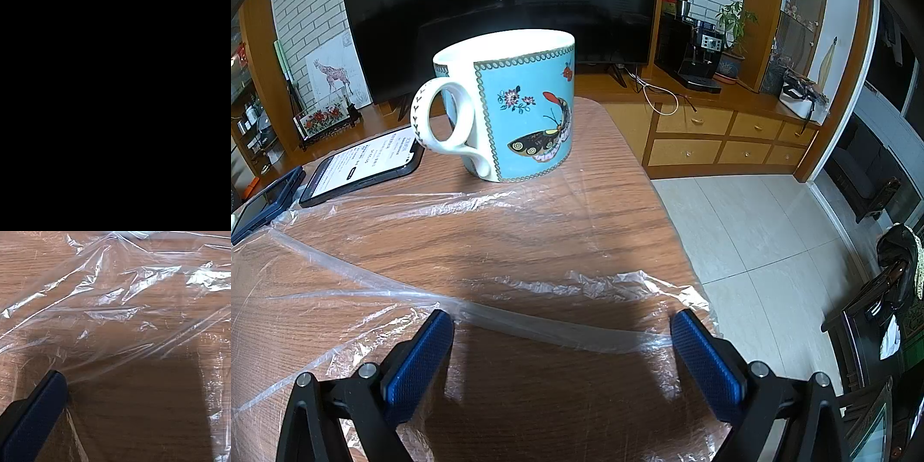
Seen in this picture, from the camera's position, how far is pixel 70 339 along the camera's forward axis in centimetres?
13.5

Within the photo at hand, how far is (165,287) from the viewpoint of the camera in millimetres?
137

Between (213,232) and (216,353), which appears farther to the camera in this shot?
(213,232)

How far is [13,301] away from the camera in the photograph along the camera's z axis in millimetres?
153

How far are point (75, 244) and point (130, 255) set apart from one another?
4.0 cm

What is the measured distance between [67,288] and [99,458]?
3.64 inches

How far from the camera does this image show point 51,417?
0.343 ft

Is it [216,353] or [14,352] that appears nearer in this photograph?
[216,353]

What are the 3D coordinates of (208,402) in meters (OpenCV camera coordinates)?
(0.039, 0.025, 0.108)

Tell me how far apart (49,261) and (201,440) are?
135 mm

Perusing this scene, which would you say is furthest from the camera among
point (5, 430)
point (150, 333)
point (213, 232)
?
point (213, 232)

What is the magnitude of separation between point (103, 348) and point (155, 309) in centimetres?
3.3

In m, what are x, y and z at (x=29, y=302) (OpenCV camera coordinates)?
(-0.052, -0.024, 0.149)

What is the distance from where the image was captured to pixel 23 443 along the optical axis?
0.270ft

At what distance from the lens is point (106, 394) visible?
0.119m

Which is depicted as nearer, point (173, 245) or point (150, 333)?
point (150, 333)

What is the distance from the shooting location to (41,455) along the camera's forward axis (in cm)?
11.2

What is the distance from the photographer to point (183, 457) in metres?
0.101

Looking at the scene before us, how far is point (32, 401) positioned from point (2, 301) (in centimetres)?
8.6

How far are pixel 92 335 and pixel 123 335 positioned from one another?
1.6cm

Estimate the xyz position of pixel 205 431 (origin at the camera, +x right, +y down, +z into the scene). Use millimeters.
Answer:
(36, 37, 103)

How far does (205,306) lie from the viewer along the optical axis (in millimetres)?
128

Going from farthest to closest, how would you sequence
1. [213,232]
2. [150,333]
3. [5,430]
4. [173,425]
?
[213,232]
[150,333]
[173,425]
[5,430]
